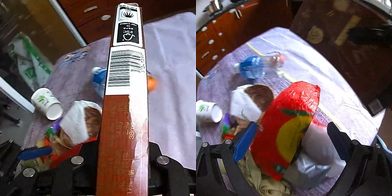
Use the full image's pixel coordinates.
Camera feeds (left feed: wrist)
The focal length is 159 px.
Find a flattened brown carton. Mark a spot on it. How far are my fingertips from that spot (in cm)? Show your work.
Where the fingertips would meet: at (121, 134), depth ~ 12.9 cm
Flattened brown carton: at (124, 105), depth ~ 8.2 cm
Forward = object depth - fingertip depth = 8.2 - 12.9 = -4.7 cm
Right of the fingertips ~ 0.2 cm
Down from the fingertips ~ -2.9 cm
Total distance = sqrt(forward**2 + right**2 + down**2) = sqrt((-4.7)**2 + 0.2**2 + (-2.9)**2) = 5.5 cm
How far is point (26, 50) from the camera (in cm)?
101.0
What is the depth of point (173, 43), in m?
0.398
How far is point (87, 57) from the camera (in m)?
0.540
